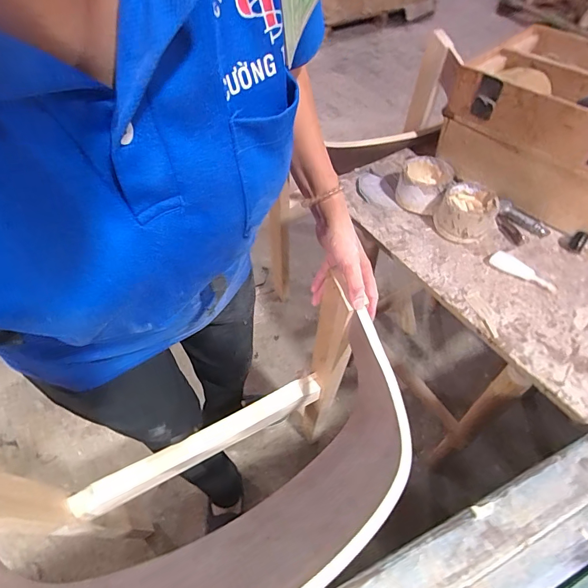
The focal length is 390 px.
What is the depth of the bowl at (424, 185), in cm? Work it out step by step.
Opposite edges: (436, 158), (405, 210)
Physical size ~ 10.5 cm
Size in the image = sqrt((436 - 405)**2 + (210 - 158)**2) = 61 px
Depth = focal length * physical size / size in the image = 390 * 10.5 / 61 = 67.1 cm
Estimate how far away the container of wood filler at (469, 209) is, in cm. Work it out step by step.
Opposite edges: (433, 212), (498, 212)
Physical size ~ 10.4 cm
Size in the image = 498 - 433 = 65 px
Depth = focal length * physical size / size in the image = 390 * 10.4 / 65 = 62.4 cm
